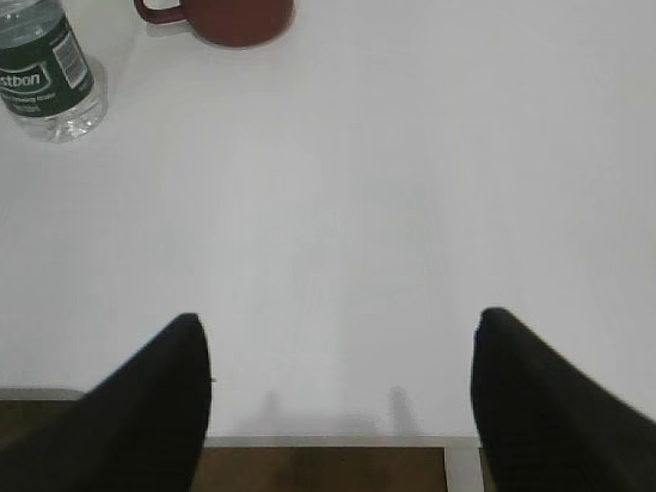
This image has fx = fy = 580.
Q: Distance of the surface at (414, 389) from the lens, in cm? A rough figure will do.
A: Depth: 28cm.
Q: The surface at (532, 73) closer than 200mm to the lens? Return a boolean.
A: false
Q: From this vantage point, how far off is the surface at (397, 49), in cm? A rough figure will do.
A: The surface at (397, 49) sits about 42cm away.
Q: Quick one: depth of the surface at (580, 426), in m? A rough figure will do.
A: Roughly 0.08m.
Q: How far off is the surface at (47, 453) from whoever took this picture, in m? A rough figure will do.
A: Roughly 0.07m from the viewpoint.
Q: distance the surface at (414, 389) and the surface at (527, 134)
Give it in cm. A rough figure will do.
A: Around 18cm.
